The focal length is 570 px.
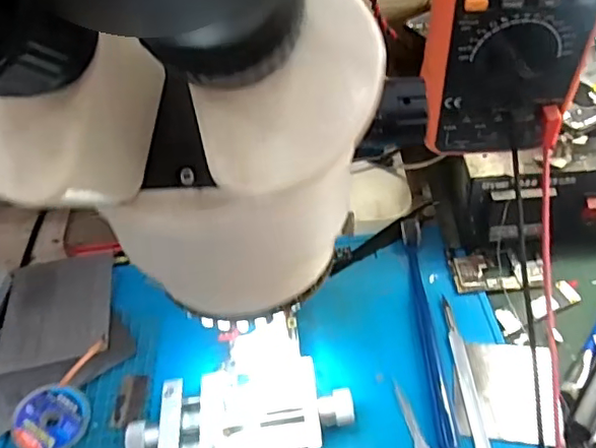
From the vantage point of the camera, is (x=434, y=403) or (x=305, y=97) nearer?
(x=305, y=97)

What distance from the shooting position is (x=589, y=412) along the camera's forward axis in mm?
345

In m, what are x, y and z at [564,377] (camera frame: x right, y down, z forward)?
(0.179, 0.103, 0.377)

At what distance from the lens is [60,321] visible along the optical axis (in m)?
0.448

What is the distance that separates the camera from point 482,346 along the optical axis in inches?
15.77

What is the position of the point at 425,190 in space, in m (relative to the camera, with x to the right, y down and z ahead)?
(0.118, -0.031, 0.515)

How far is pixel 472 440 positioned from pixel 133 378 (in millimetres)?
235

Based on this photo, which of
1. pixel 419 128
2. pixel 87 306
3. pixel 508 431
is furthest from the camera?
pixel 87 306

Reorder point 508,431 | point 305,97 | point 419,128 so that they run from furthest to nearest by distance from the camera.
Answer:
1. point 508,431
2. point 419,128
3. point 305,97

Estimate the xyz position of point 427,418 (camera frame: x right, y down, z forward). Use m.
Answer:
(0.084, 0.125, 0.368)

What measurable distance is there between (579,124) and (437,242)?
142 mm

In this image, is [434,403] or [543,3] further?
[434,403]

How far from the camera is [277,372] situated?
1.239 feet

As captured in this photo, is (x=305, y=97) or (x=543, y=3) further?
(x=543, y=3)

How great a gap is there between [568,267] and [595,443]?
0.148 meters

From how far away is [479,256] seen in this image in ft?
1.487

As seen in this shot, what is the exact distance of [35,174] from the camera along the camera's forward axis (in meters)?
0.157

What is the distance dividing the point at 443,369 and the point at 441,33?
0.224 meters

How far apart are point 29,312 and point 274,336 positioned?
20.2cm

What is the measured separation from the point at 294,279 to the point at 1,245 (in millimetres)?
386

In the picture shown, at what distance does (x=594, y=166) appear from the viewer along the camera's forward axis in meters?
0.396

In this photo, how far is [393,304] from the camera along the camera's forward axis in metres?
0.432

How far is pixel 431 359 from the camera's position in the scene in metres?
0.395
